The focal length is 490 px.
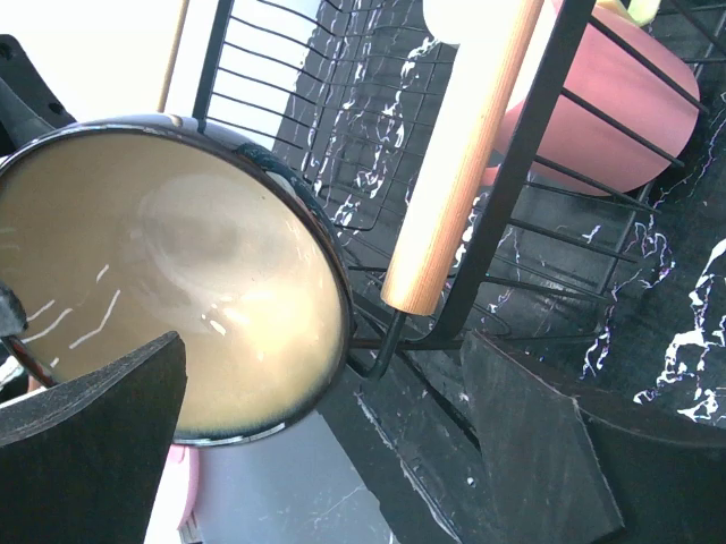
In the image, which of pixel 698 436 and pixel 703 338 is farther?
pixel 703 338

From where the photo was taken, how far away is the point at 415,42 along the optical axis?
48.1 centimetres

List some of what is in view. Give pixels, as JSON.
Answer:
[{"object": "black wire rack", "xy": [514, 171]}]

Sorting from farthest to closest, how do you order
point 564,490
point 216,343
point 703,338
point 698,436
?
point 703,338, point 216,343, point 564,490, point 698,436

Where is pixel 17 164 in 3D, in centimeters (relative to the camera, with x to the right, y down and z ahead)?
(-9.8, -3.0, 13.2)

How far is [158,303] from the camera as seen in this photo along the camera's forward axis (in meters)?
0.17

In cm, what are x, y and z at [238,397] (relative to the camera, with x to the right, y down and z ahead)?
(-4.5, 4.5, 17.3)

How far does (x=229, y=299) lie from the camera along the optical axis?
17.3 cm

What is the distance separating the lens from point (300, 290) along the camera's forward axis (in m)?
0.16

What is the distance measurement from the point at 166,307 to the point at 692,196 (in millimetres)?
273

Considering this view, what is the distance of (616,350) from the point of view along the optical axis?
0.30 metres

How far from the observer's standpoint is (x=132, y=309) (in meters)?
0.17

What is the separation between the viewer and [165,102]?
0.51m

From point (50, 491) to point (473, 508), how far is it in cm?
34.6

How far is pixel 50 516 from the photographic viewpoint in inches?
2.84

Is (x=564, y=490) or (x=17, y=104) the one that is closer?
(x=564, y=490)

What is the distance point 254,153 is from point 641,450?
4.35 inches
